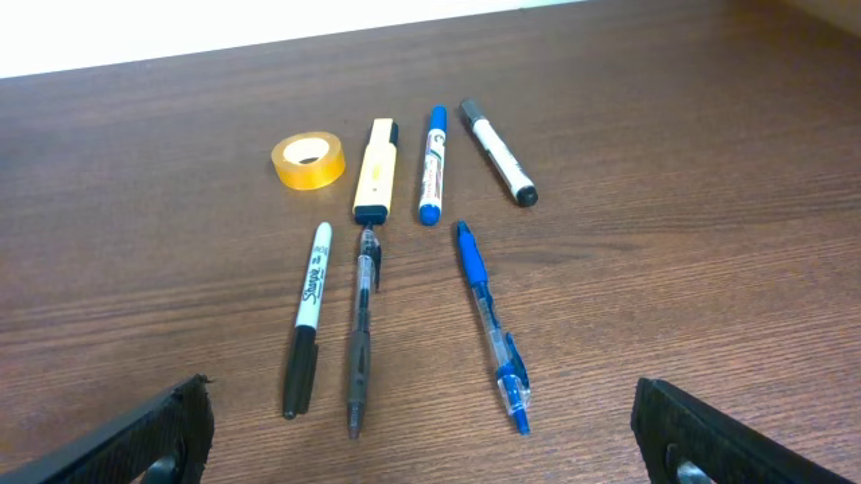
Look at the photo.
In a depth map from this camera where larger values mean farther, would the blue-capped marker @ x=513, y=378 have a smaller value than the tape roll @ x=310, y=153?
yes

Assuming the tape roll @ x=310, y=153 and the blue-capped marker @ x=513, y=378 were identical in real size, which would cover more pixels, the tape roll @ x=310, y=153 or the blue-capped marker @ x=513, y=378?
the blue-capped marker

If the picture were rotated 90 degrees to the left, would the yellow highlighter @ x=371, y=203 sit below or above the blue-capped marker @ x=513, y=378?
below

